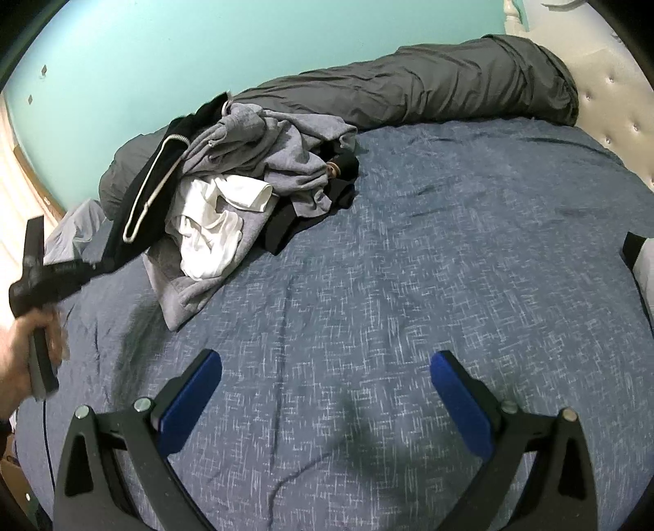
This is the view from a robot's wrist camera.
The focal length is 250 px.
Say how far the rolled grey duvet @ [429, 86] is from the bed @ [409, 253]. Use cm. 52.0 centimeters
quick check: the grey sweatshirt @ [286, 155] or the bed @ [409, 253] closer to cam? the bed
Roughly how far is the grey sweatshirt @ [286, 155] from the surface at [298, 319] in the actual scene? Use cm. 25.3 centimeters
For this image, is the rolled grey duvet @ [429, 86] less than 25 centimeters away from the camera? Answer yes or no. no
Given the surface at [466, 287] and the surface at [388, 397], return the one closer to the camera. the surface at [388, 397]
